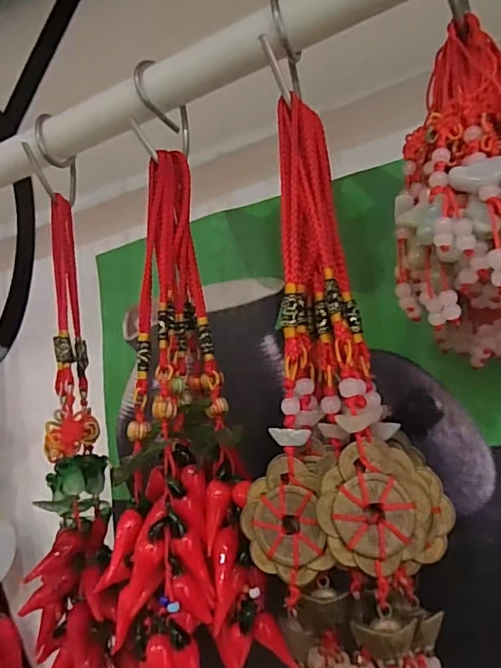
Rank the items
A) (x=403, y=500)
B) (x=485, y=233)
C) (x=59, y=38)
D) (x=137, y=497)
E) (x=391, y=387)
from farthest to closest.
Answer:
(x=59, y=38)
(x=391, y=387)
(x=137, y=497)
(x=403, y=500)
(x=485, y=233)

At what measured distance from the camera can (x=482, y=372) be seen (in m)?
0.21

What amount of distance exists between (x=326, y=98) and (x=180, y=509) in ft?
0.64

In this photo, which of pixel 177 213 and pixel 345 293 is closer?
pixel 345 293

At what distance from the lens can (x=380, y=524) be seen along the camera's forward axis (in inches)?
6.20

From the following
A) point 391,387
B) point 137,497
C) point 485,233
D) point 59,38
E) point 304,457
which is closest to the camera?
point 485,233

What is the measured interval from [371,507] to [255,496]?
0.124 ft

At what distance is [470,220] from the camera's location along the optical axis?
5.44 inches

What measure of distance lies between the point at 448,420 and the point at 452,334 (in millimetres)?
48

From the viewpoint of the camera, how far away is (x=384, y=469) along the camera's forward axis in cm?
16.2

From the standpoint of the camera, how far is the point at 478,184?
13.9 centimetres

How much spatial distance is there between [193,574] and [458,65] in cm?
19.1

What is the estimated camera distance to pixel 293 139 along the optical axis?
19.3 cm

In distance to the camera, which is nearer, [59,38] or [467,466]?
[467,466]

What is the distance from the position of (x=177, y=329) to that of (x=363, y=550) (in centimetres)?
11.1

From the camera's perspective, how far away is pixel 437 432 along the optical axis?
0.22m

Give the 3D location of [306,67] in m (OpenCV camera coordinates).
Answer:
(0.026, -0.123, 0.242)

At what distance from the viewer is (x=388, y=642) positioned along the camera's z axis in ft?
0.50

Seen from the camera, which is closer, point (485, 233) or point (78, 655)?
point (485, 233)

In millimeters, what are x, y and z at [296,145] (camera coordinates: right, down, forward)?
(17, -69, 192)

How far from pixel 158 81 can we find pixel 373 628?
22.1cm

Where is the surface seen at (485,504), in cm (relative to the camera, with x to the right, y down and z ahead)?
(9.4, 6.8, 21.1)

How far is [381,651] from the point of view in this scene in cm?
15.2
